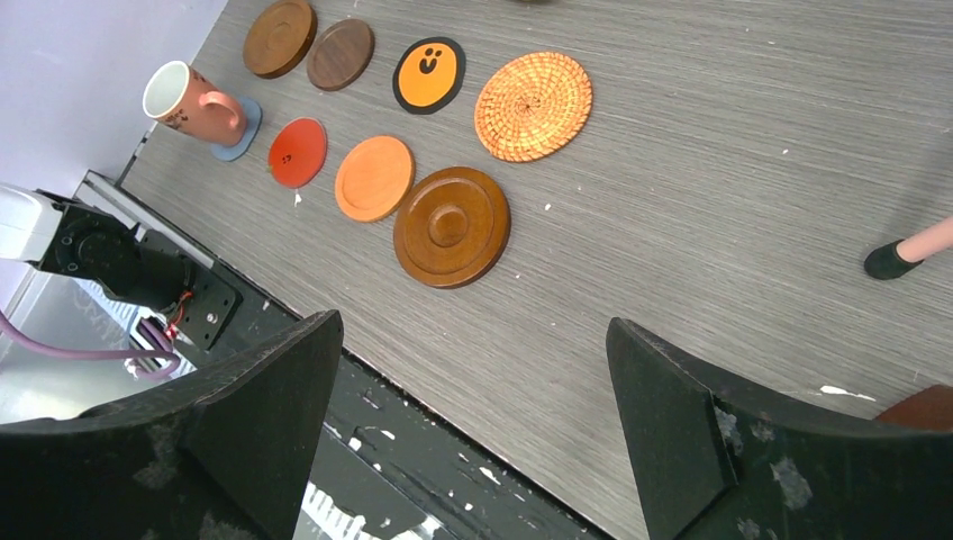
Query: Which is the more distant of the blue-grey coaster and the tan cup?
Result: the blue-grey coaster
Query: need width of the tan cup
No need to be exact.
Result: ~61 millimetres
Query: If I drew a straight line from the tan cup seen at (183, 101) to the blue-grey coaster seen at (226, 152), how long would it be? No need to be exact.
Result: ~89 millimetres
